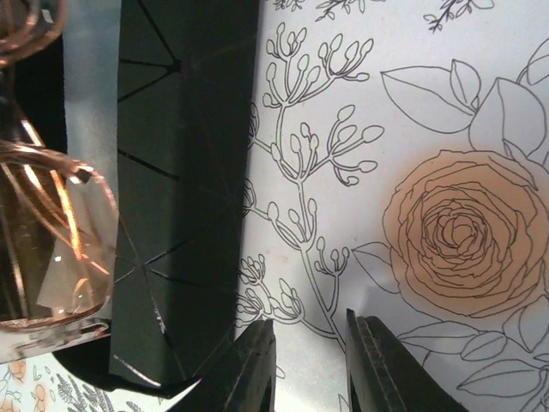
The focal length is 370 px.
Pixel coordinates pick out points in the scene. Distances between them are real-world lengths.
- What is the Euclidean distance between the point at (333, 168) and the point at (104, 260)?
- 7 cm
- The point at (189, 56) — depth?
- 9 cm
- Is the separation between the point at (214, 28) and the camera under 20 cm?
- yes
